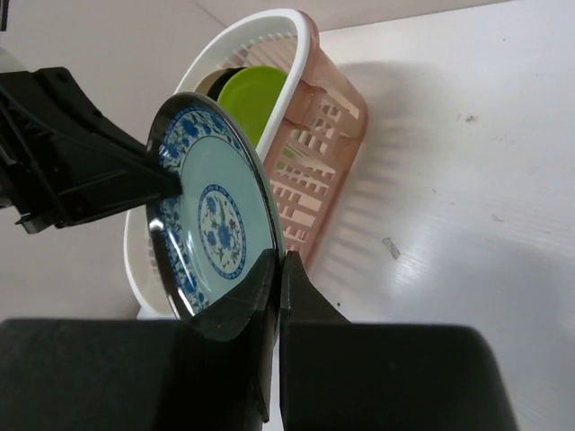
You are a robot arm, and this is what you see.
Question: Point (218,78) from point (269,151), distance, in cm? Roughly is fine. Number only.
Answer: 22

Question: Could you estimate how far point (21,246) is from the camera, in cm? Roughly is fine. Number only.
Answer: 66

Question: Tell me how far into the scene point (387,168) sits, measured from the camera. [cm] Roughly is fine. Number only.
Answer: 45

